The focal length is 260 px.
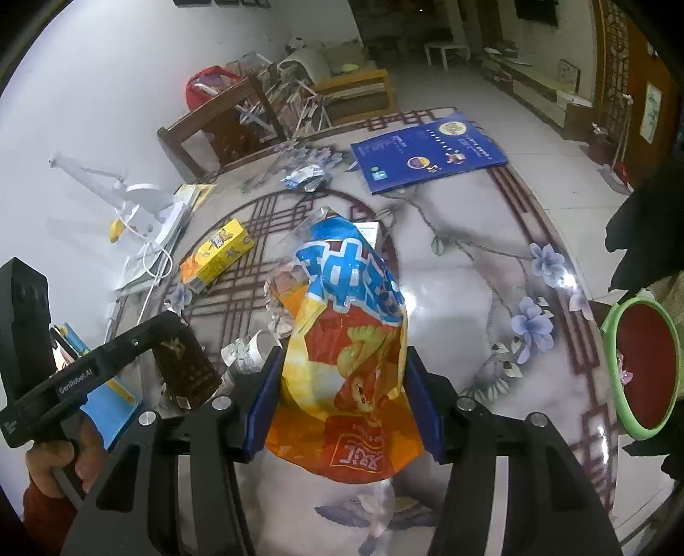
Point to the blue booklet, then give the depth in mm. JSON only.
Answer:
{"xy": [428, 150], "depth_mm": 403}

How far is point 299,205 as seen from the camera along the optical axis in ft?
1.413

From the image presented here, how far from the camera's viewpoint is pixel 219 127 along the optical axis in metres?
0.757

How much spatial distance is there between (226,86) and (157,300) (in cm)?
108.3

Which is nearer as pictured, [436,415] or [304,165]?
[436,415]

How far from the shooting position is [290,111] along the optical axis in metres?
1.150

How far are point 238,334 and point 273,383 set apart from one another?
0.262 meters

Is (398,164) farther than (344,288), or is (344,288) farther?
(398,164)

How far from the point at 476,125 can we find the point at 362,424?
2.004 ft

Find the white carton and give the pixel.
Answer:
(371, 233)

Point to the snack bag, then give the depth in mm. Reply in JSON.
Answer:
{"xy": [349, 342], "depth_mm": 91}

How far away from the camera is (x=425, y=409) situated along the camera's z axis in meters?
0.078

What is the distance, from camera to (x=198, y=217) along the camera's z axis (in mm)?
535

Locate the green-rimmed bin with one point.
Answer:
(641,364)

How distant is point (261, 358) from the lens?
246 mm

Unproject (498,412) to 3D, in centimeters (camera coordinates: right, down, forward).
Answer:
(14.7, 11.7, 19.7)

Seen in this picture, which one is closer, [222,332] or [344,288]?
[344,288]

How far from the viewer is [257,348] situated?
24.7 centimetres

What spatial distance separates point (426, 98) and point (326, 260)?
117.66 inches

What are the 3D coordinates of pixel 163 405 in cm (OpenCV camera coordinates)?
(-27.4, 17.9, 30.3)

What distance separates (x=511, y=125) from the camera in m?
1.591
